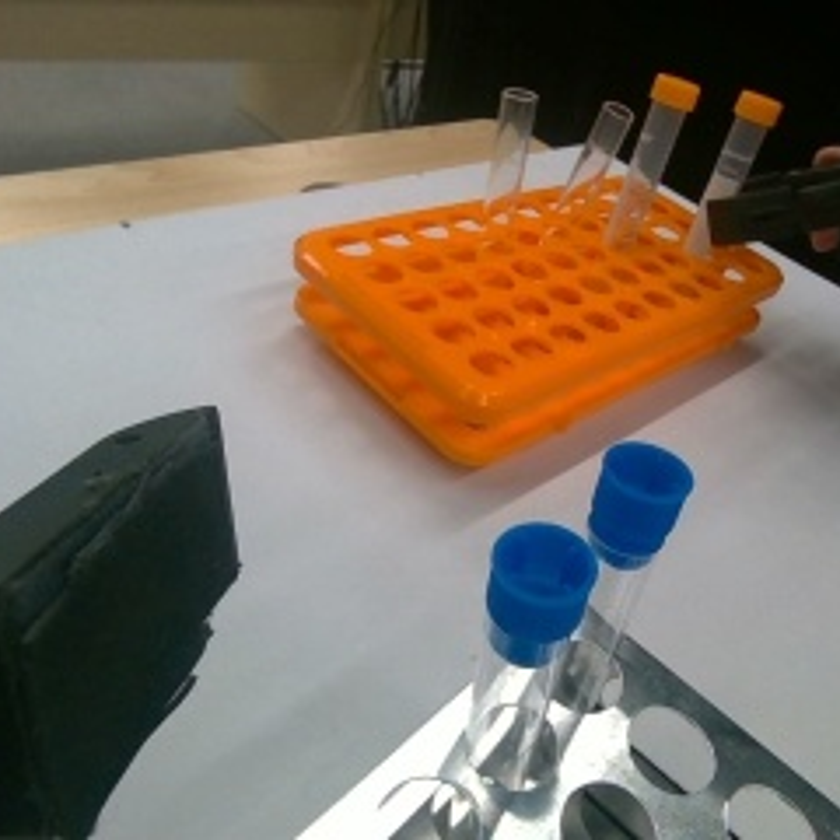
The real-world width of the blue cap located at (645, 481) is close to 1.5cm.
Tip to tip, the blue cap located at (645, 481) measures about 2.2cm.
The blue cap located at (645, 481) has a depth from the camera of 13.5cm.
